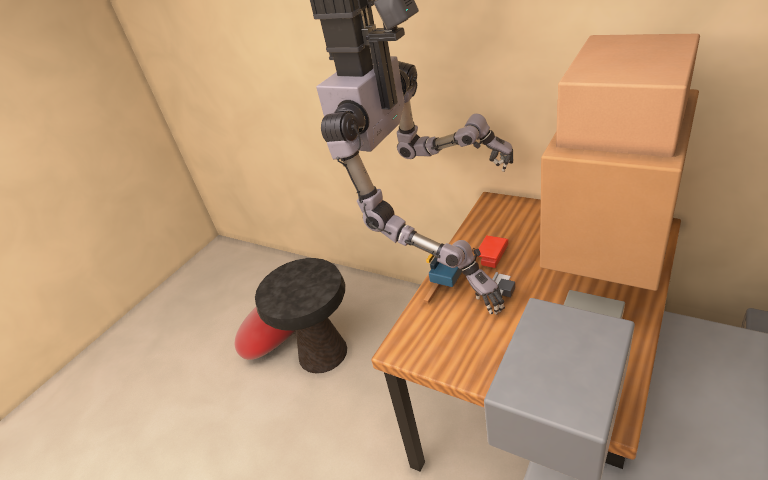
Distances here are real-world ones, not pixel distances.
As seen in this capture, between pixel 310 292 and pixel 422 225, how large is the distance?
74.5 cm

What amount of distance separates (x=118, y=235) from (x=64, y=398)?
101.1 cm

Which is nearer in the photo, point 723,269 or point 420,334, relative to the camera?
point 420,334

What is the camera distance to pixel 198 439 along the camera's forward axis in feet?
8.31

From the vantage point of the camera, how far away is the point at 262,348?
2749mm

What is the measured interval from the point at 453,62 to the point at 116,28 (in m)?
2.14

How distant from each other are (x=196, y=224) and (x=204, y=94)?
110.4 centimetres

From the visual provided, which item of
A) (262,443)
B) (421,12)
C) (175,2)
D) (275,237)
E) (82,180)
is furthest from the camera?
(275,237)

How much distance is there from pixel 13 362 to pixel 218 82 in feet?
6.43

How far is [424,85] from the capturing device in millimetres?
2278

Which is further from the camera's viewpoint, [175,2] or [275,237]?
[275,237]

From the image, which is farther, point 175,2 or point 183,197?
point 183,197

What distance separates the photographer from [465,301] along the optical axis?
1.91m

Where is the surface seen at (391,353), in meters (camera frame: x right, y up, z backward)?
(0.026, -0.397, -1.778)

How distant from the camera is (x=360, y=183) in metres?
1.75

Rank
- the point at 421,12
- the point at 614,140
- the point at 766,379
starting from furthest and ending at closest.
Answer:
the point at 421,12 > the point at 766,379 > the point at 614,140

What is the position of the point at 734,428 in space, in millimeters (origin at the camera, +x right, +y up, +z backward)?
(1048, -564, -1522)

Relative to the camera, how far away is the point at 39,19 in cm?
267.4

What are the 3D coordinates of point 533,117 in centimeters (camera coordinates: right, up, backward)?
(62.2, 50.9, -211.5)

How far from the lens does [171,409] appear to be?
271.3cm

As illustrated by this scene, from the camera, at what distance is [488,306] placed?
1789 mm

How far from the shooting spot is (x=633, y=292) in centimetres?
180.4

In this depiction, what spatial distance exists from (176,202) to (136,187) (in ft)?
1.08
